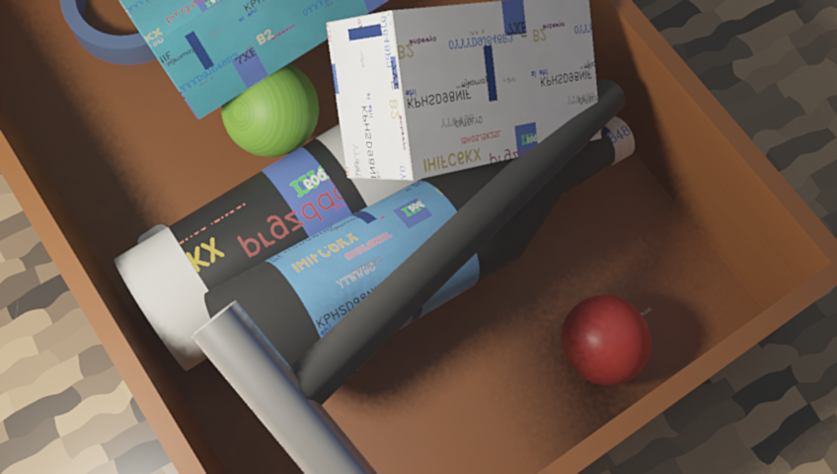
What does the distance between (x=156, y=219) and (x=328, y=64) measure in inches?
6.97

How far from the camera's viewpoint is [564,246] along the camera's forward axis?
724 millimetres

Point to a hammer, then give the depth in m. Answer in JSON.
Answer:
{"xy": [383, 309], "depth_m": 0.512}

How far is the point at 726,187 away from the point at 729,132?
0.05 m

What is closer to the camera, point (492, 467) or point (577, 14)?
point (577, 14)

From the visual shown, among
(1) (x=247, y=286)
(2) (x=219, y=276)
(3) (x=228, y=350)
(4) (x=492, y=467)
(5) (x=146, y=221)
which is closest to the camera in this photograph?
(3) (x=228, y=350)

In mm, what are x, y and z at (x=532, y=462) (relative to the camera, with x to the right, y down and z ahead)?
(77, 153, 673)

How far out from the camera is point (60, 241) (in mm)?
596

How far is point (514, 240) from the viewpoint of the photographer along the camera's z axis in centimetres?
61.7

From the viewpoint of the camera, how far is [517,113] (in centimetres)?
59.8

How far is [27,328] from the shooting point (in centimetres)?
70.0

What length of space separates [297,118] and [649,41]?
0.772ft

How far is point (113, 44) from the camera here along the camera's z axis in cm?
74.5

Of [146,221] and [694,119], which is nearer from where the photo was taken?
[694,119]

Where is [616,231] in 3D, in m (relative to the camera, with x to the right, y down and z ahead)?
(0.145, -0.004, 0.728)

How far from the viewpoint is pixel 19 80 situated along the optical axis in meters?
0.76

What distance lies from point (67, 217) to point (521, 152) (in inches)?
12.62

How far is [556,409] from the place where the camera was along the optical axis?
685 mm
